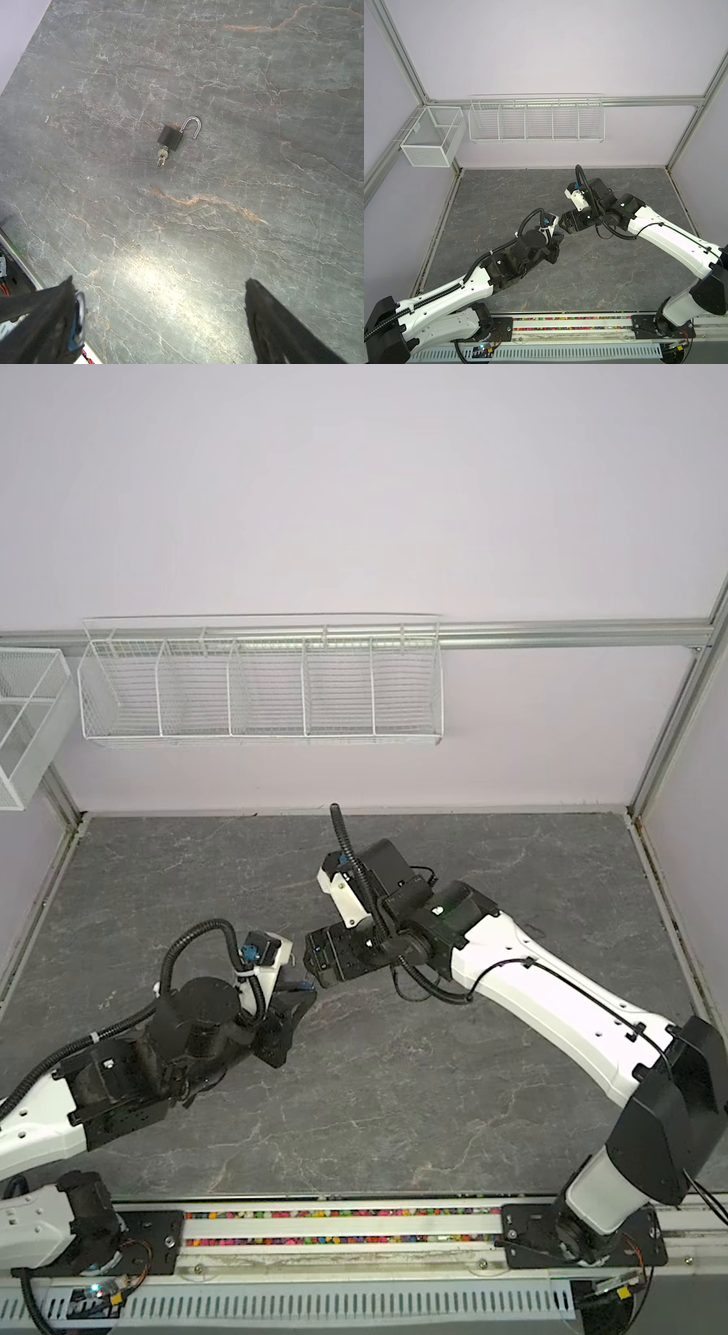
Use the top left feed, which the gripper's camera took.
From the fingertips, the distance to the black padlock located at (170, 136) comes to 245mm.
